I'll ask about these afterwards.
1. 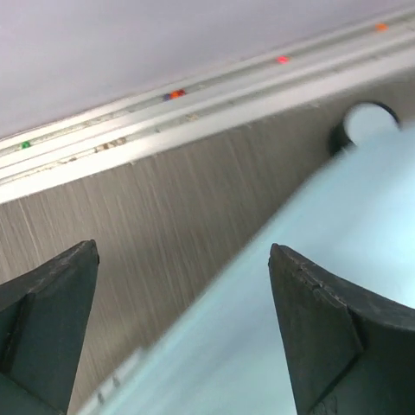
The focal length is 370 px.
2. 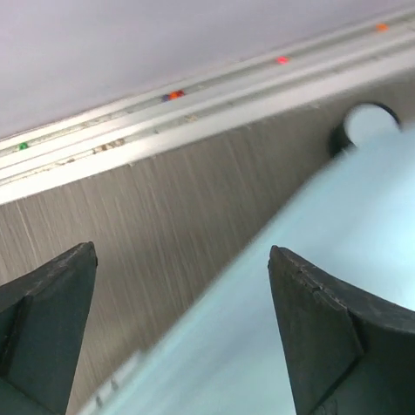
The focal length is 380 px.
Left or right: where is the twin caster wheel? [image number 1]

right

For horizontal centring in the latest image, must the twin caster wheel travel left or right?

left

